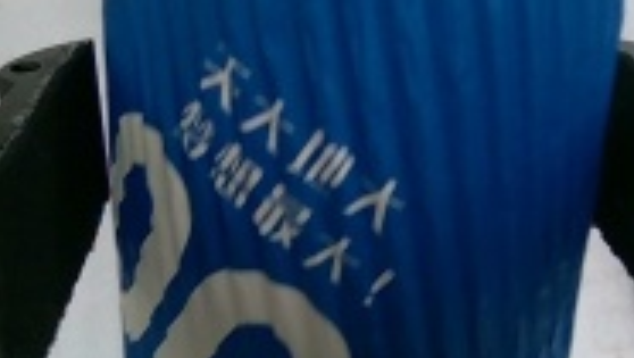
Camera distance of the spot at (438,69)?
about 63 mm
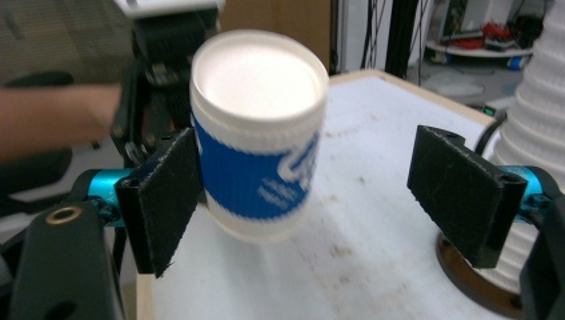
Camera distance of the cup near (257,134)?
about 126 mm
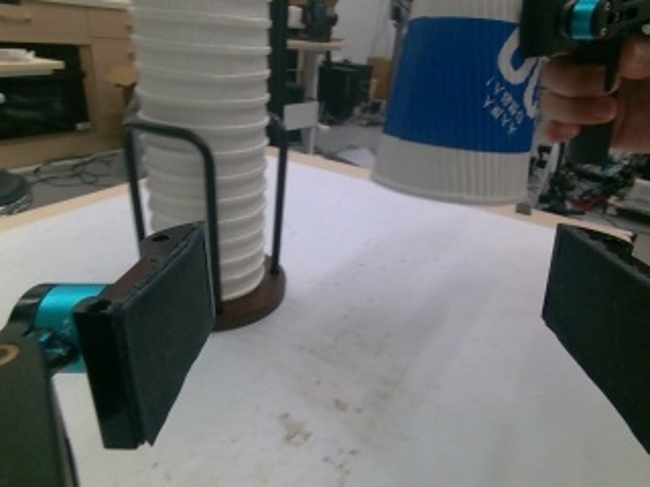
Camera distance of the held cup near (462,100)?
about 181 mm
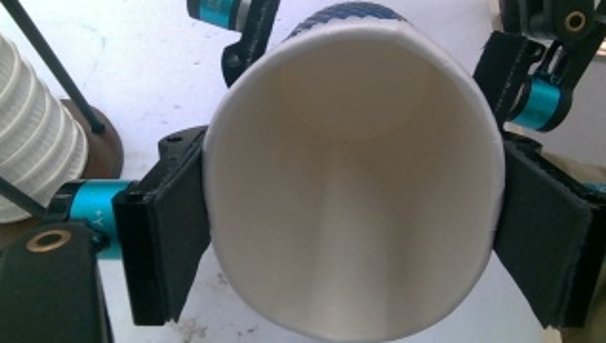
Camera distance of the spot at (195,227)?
about 86 mm
